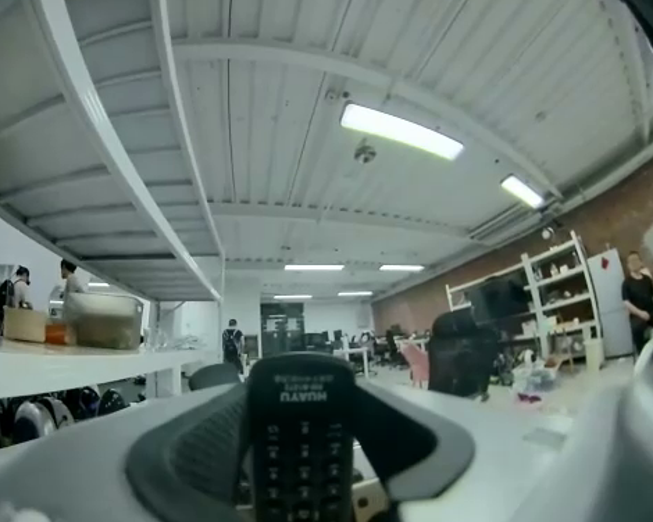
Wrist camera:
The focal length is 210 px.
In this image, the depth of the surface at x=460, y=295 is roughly 178.9 inches.
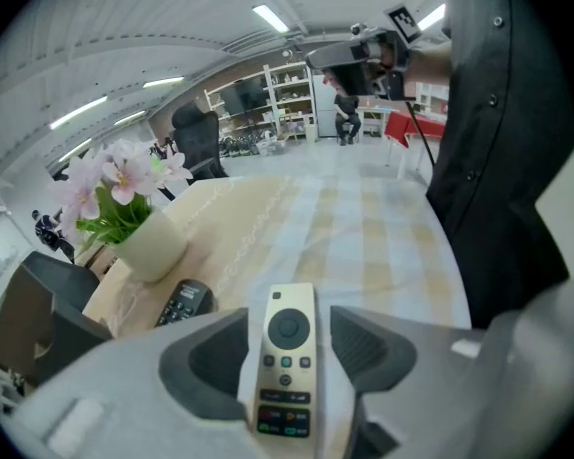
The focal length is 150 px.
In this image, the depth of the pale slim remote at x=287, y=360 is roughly 3.5 inches.
